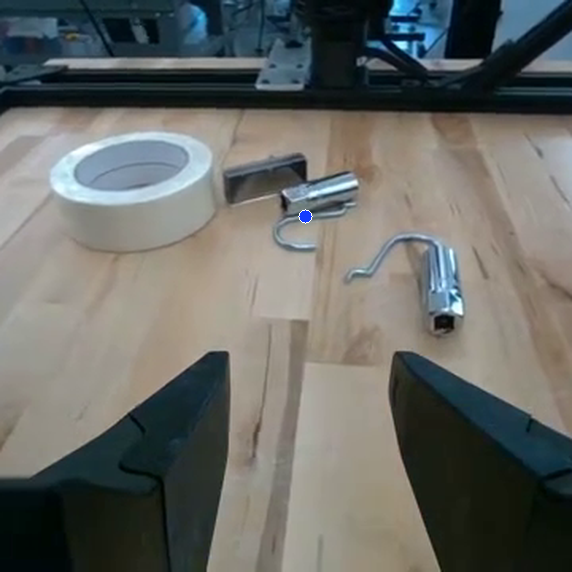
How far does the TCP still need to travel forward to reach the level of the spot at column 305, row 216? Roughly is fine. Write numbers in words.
Eleven inches.
